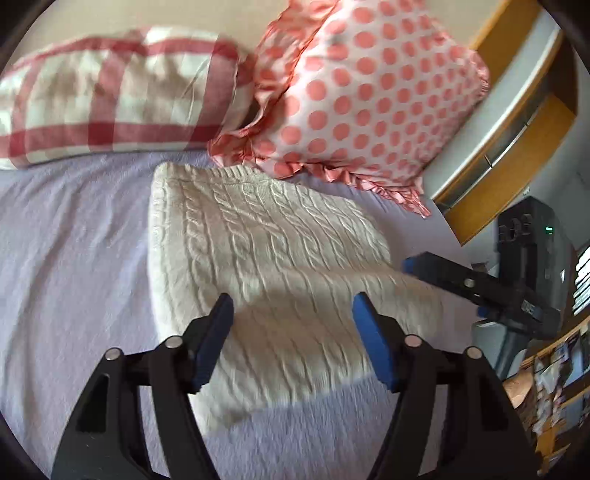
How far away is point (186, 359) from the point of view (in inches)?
2.59

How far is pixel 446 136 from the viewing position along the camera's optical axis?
0.39m

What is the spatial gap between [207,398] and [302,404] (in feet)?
0.30

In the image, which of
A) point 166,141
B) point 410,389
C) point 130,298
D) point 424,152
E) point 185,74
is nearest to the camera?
point 410,389

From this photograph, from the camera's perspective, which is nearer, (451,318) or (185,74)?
(185,74)

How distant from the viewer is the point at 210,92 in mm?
209

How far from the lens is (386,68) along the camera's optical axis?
0.815ft

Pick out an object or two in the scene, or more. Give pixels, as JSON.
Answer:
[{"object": "lavender-sheeted bed", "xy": [74, 229]}]

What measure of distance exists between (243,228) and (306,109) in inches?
7.64

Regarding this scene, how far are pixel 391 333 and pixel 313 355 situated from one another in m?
0.07

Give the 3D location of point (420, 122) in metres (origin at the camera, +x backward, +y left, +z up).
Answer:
(-0.336, -0.239, 0.218)

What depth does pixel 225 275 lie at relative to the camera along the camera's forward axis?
150mm

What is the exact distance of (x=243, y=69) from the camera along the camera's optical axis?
0.747 feet

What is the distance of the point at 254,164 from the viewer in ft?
1.00

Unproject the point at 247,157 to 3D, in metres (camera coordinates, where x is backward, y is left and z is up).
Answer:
(-0.300, 0.064, 0.114)

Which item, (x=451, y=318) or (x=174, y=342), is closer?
(x=174, y=342)

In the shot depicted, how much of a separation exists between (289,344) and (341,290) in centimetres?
5.9

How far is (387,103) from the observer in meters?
0.29
